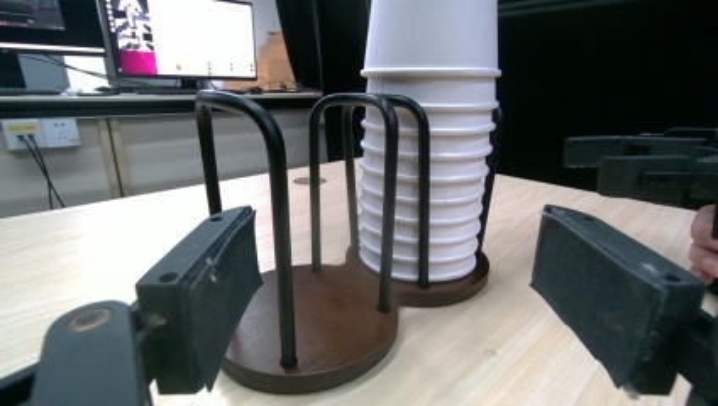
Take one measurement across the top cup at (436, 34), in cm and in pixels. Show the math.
Physical span ≈ 7.5 cm
Opposite edges: (368, 34), (497, 34)
Apparent span = 497 - 368 = 129 px
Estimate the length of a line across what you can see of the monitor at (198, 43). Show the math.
Physical span ≈ 62.7 cm
Opposite edges: (109, 43), (254, 43)
Apparent span = 254 - 109 = 145 px
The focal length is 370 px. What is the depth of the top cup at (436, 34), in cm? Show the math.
Distance from the camera = focal length · physical span / apparent span = 370 · 7.5 / 129 = 21.5 cm
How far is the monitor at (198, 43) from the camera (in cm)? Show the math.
Distance from the camera = focal length · physical span / apparent span = 370 · 62.7 / 145 = 160.0 cm
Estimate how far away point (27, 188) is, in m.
1.14
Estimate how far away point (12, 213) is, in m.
1.13
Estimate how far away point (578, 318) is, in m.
0.08
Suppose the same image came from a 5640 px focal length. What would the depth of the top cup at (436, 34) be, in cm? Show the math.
Distance from the camera = focal length · physical span / apparent span = 5640 · 7.5 / 129 = 327.9 cm
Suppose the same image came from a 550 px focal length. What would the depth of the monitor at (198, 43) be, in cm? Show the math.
Distance from the camera = focal length · physical span / apparent span = 550 · 62.7 / 145 = 237.8 cm
